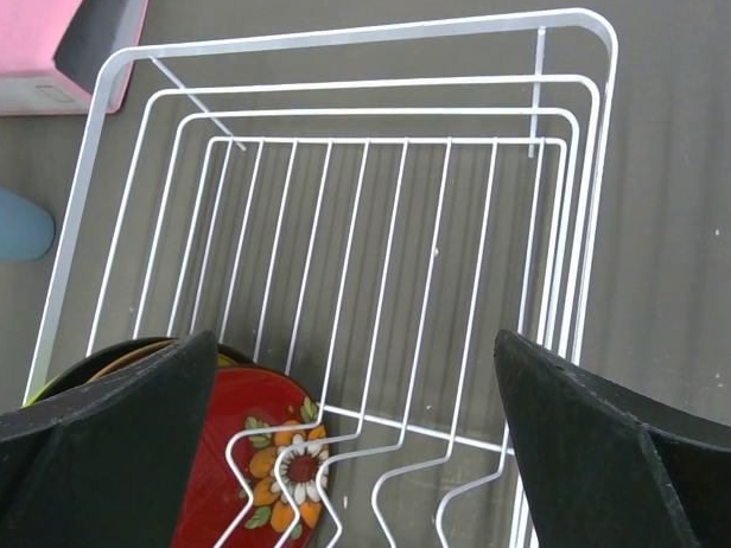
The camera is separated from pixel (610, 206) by 29 cm.
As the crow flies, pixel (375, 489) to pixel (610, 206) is 24 cm.
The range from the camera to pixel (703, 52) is 29 cm.
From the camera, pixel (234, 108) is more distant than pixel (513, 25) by 19 cm.
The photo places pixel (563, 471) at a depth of 10 cm.
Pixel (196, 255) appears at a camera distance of 40 cm.
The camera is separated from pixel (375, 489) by 31 cm.
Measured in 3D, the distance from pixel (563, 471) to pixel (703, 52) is 31 cm.
